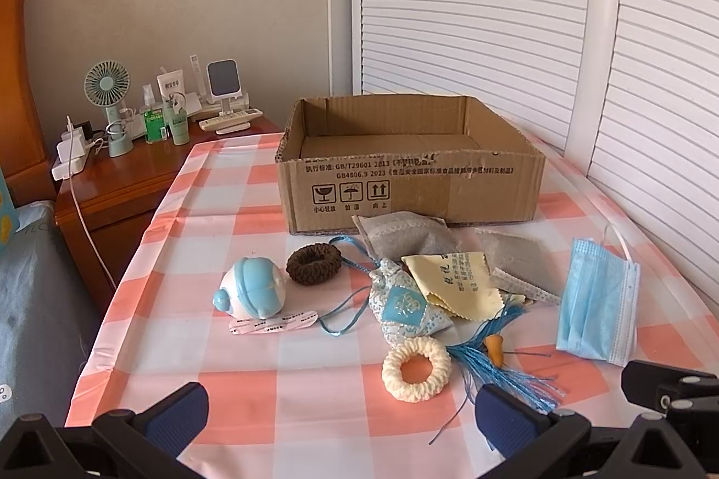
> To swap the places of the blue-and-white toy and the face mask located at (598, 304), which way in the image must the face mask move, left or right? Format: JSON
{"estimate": "left"}
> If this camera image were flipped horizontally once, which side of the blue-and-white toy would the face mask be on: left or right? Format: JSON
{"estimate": "left"}
